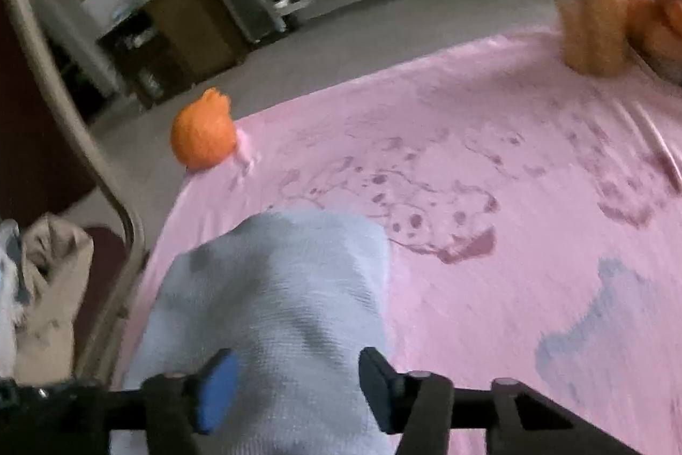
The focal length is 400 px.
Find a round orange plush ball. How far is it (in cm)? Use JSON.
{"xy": [203, 136], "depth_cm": 51.2}
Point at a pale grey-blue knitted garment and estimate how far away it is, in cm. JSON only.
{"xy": [282, 300], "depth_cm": 23.5}
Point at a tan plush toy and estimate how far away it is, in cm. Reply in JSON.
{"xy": [593, 21], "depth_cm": 28.3}
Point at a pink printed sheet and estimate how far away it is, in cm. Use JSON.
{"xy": [534, 193], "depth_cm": 29.2}
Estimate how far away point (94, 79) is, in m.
2.873
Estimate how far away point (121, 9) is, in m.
2.086
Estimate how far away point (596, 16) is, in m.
0.275
